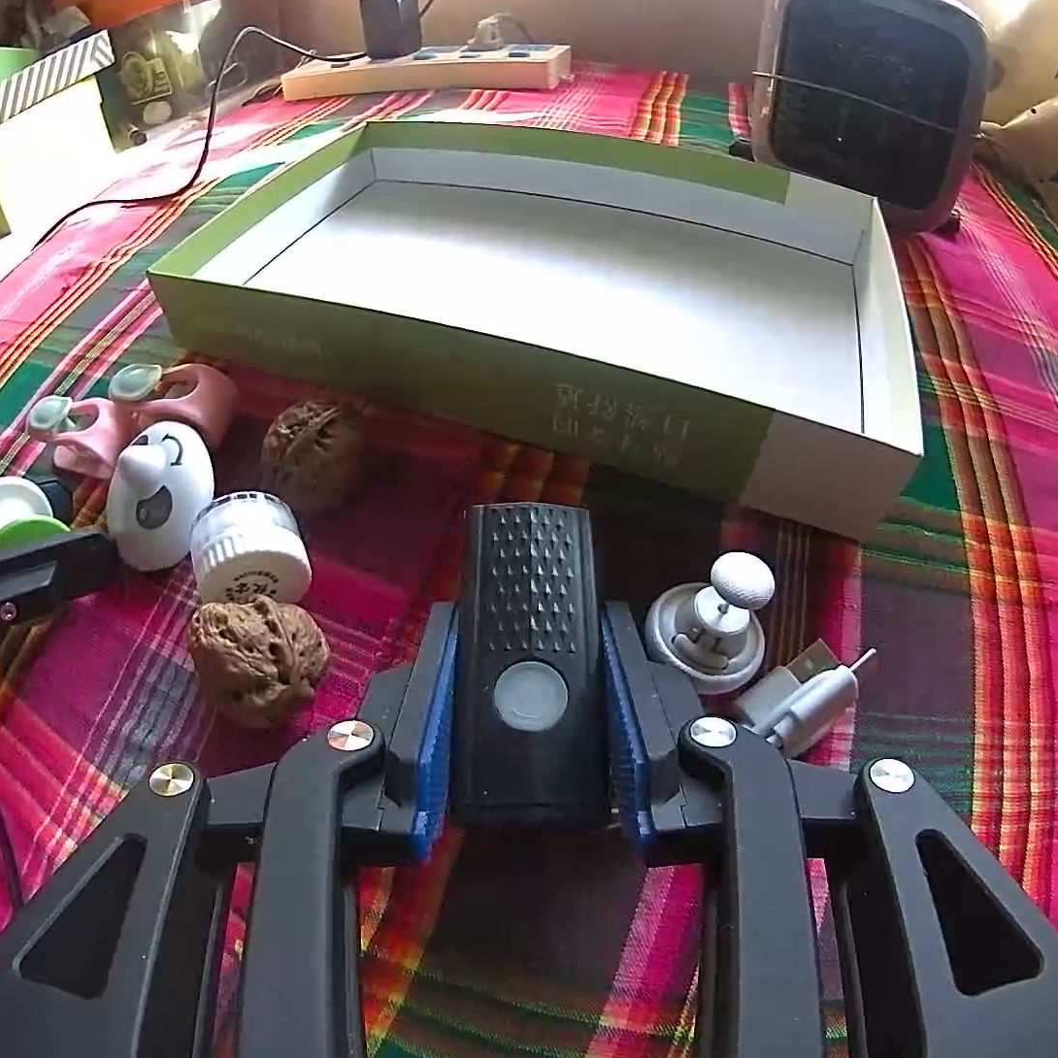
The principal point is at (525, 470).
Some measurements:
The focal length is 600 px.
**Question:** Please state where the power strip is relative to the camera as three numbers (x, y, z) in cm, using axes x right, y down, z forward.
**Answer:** [-0.3, -31.1, 38.5]

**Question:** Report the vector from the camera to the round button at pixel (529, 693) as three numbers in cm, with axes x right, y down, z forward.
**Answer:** [0.1, 3.9, 9.9]

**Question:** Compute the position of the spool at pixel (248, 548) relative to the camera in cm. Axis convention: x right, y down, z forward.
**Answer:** [-5.7, 1.6, 11.4]

